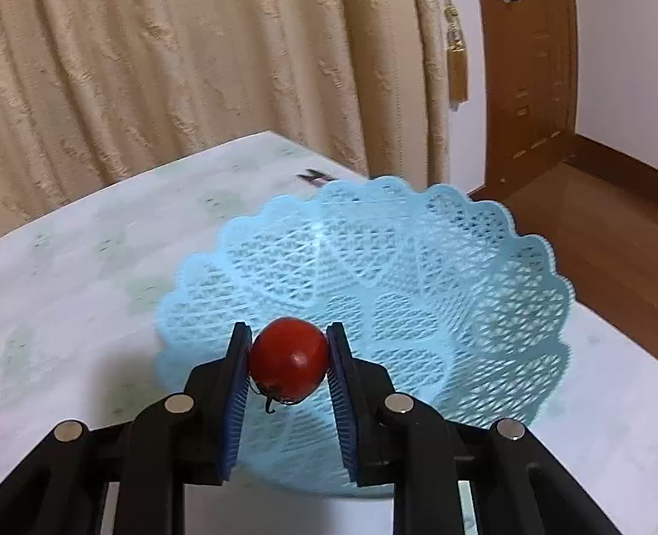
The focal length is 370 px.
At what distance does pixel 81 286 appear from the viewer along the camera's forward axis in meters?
0.309

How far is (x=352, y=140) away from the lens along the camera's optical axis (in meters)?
0.860

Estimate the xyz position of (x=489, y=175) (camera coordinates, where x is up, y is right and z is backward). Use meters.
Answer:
(0.387, 0.716, -1.481)

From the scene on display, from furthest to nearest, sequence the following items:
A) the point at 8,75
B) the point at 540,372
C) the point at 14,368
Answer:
1. the point at 8,75
2. the point at 14,368
3. the point at 540,372

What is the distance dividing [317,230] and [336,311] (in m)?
0.063

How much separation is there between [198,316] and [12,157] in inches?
25.00

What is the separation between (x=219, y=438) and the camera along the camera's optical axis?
0.224 feet

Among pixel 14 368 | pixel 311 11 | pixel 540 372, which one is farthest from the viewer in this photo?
pixel 311 11

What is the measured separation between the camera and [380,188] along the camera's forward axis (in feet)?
0.856

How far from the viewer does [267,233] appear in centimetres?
25.5

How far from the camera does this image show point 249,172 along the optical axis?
0.444 metres

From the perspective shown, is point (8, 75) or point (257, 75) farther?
point (257, 75)

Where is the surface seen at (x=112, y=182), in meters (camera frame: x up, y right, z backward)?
(0.158, -0.407, -0.597)

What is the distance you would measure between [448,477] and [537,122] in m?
1.960

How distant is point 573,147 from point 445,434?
2.524m

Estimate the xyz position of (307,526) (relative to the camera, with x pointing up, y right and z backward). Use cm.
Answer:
(-12.1, -0.6, -14.1)

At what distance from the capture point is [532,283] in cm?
18.5

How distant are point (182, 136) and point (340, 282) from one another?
54.0 cm

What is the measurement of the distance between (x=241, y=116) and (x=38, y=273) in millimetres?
581

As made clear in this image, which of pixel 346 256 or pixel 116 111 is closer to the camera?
pixel 346 256

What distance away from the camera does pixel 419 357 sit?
0.206m

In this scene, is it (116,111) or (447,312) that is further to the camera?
(116,111)

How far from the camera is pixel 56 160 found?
57.2 centimetres
